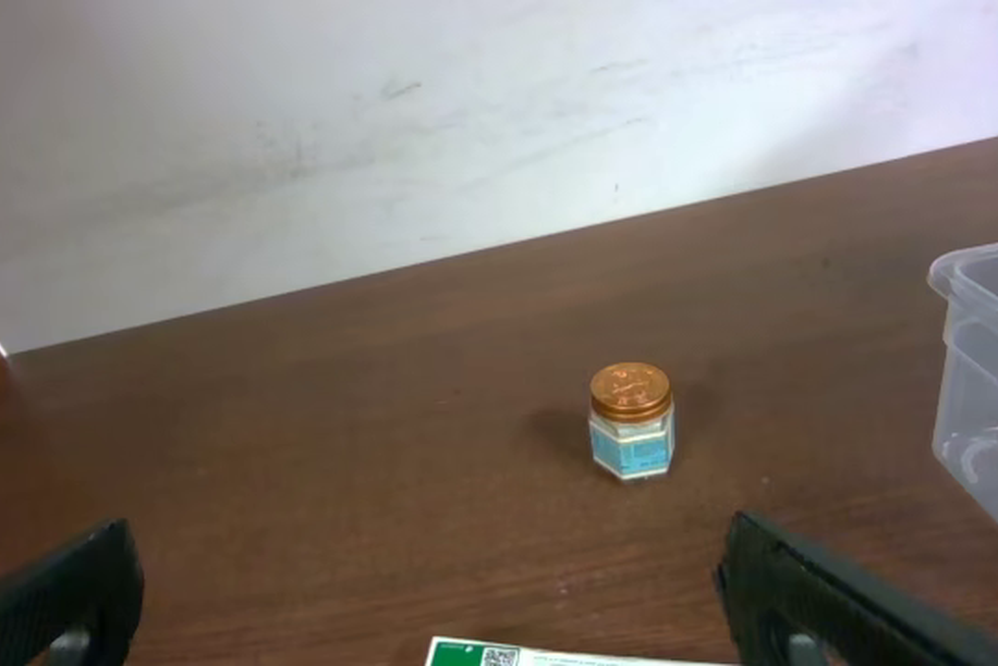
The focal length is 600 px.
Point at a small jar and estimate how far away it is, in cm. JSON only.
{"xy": [632, 431], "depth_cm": 29.9}
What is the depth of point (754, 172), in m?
0.591
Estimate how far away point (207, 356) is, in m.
0.563
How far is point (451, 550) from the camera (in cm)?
30.8
